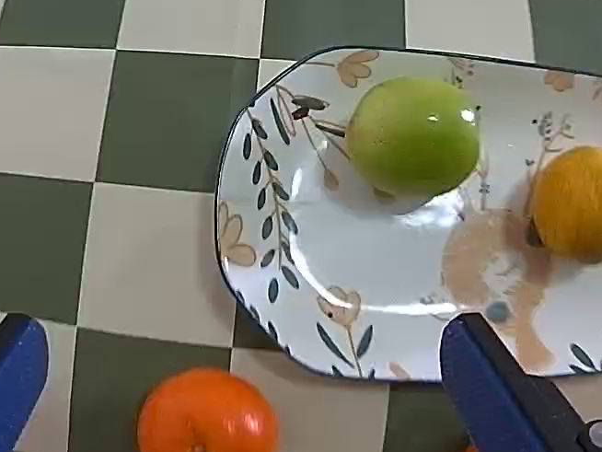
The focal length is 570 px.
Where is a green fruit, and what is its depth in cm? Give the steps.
Location: (411, 133)
Edges: (408, 194), (419, 77)
Span in pixels = √((419 − 408)² + (194 − 77)²) = 118 px
Real span ≈ 5.1 cm
Depth = focal length × real span / span in pixels = 570 × 5.1 / 118 = 24.6 cm
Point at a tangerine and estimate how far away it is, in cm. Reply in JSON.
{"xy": [207, 428], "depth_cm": 21.5}
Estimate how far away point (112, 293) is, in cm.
27.5
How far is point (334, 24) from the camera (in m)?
0.30
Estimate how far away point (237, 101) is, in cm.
29.5
